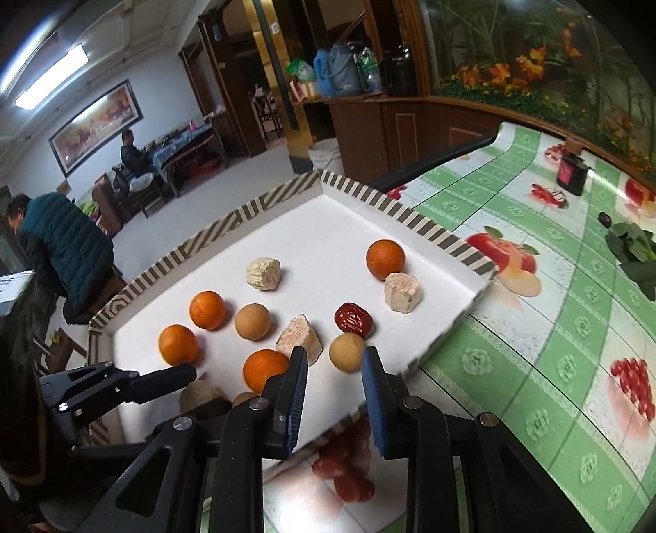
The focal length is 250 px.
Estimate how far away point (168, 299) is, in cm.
23.1
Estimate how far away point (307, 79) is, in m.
1.273
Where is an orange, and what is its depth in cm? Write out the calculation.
Position in the image: (386, 258)
Edges: (367, 266), (402, 249)
Size in pixels = sqrt((402 - 367)^2 + (266 - 249)^2) = 39 px
Real size: about 3.0 cm
Depth = focal length * real size / size in pixels = 250 * 3.0 / 39 = 19.2 cm
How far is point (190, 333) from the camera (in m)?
0.175
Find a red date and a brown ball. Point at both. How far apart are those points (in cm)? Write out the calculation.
Red date: at (351, 319), depth: about 16.7 cm
Brown ball: at (253, 319), depth: about 17.3 cm
Offset in the image plane: about 6.8 cm
Depth offset = 17.3 - 16.7 = 0.6 cm
Straight-line distance = sqrt(offset in the image plane^2 + depth offset^2) = sqrt(6.8^2 + 0.6^2) = 6.8 cm
